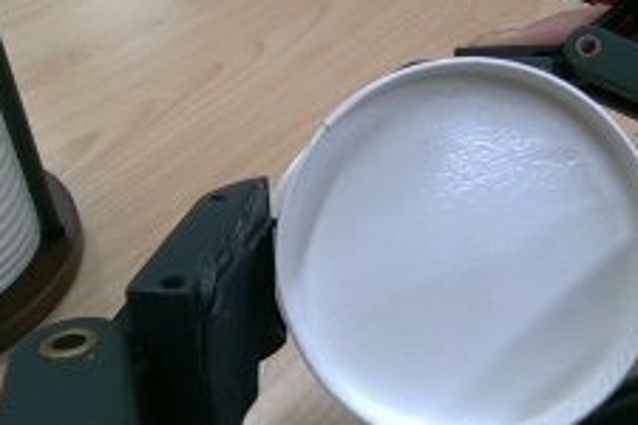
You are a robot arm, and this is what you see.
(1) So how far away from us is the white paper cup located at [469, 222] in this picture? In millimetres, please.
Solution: 91 mm.
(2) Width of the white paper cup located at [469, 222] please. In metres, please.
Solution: 0.055 m.
